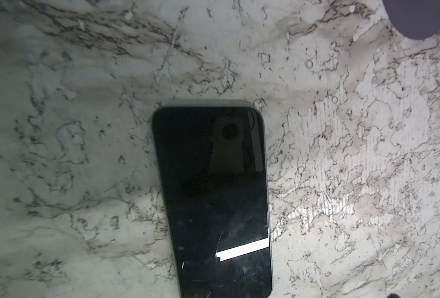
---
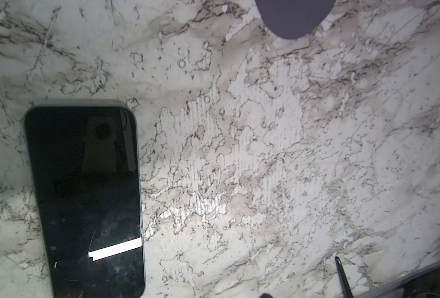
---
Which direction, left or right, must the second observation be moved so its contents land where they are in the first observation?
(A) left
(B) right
(B) right
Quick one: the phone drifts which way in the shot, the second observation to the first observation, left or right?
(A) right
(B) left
(A) right
